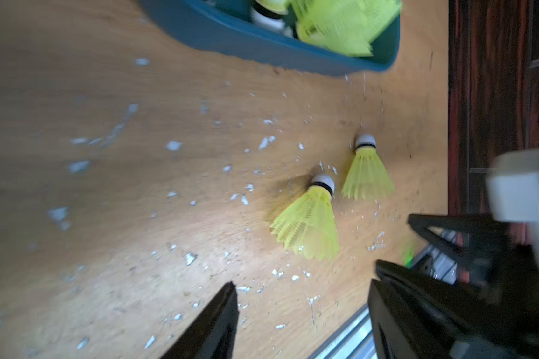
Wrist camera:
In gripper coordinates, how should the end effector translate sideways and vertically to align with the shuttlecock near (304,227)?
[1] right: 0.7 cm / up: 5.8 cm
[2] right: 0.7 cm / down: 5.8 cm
[2]
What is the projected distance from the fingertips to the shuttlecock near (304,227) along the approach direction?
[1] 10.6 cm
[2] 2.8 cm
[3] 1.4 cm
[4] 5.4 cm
[1]
